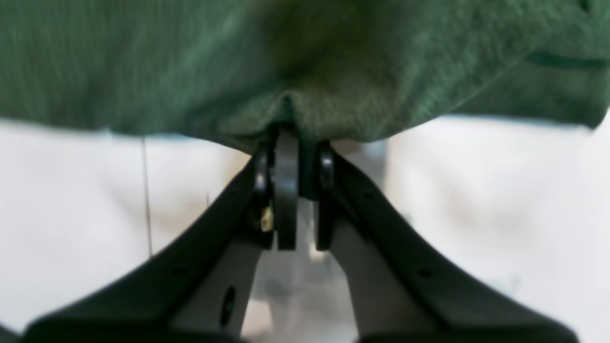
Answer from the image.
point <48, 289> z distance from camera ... 15.3 centimetres.
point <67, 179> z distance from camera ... 13.5 centimetres.
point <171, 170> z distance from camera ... 12.9 centimetres.
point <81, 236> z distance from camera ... 14.1 centimetres.
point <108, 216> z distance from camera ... 13.7 centimetres.
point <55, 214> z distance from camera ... 14.0 centimetres.
